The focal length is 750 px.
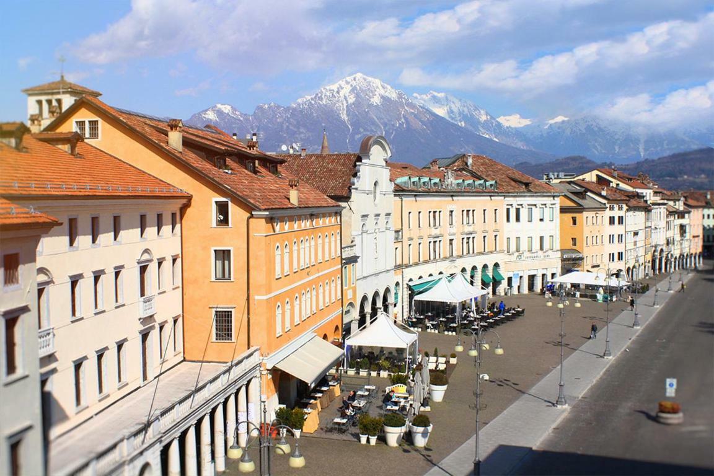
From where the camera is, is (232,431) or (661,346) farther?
(232,431)

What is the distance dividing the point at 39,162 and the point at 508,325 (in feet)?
164

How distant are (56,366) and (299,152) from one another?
160 ft

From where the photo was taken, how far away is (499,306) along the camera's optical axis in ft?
227

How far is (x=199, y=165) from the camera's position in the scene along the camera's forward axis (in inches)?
1324

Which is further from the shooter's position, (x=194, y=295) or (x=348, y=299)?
(x=348, y=299)

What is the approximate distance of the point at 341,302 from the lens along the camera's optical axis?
4853cm

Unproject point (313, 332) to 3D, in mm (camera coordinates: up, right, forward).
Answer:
(-5237, -2387, 41438)

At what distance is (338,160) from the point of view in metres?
53.6

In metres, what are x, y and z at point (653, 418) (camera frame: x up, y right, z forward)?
(-2.50, 4.10, 10.33)

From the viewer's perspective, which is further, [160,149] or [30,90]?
[160,149]

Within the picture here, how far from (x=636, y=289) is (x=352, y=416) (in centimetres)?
5255

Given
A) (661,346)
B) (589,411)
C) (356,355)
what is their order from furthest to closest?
(356,355) > (589,411) > (661,346)

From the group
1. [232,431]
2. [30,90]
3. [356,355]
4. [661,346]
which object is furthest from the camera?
[356,355]

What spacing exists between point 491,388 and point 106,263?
23539 millimetres

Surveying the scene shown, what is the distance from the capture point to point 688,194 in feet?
57.8

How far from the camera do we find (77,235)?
24625 millimetres

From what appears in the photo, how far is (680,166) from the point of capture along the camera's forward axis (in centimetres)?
1306

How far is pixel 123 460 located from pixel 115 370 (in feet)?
29.2

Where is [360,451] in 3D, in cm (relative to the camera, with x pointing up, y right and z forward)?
(-888, 14, 3109)

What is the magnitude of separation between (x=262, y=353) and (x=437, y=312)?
119ft

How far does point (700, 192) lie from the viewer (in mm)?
13336

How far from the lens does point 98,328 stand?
1017 inches
